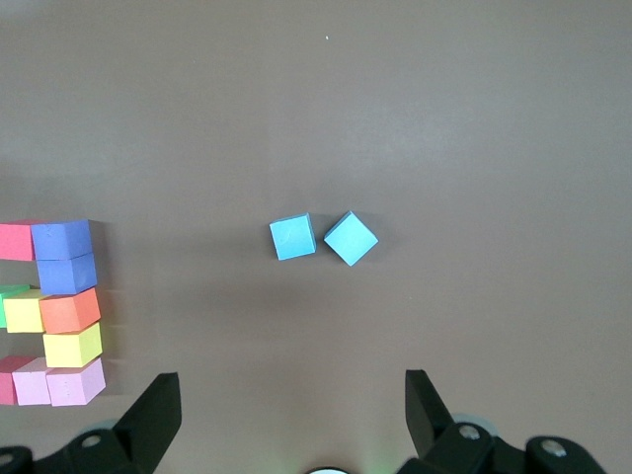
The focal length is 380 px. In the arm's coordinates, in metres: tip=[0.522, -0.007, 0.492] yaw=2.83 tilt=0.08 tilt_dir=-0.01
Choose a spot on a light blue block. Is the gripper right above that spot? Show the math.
Light blue block: pixel (350, 237)
Where the gripper would land: (331, 236)
Offset right in the picture ≈ 0.029 m
Offset up in the picture ≈ -0.001 m
Picture right, in the arm's axes = (cos(yaw), sin(yaw)) = (cos(2.83), sin(2.83)) = (-0.952, 0.307)
Picture up, in the arm's axes = (-sin(yaw), cos(yaw)) = (-0.307, -0.952)
Move = offset right × picture right + offset up × picture up = 0.029 × (-0.952, 0.307) + (-0.001) × (-0.307, -0.952) = (-0.027, 0.010) m
New position = tip + move = (0.522, -0.007) + (-0.027, 0.010) = (0.495, 0.003) m
Length of the move = √((-0.027)² + 0.010²) = 0.029 m
Lined up (within 0.02 m)? 0.029 ≥ 0.02, so no
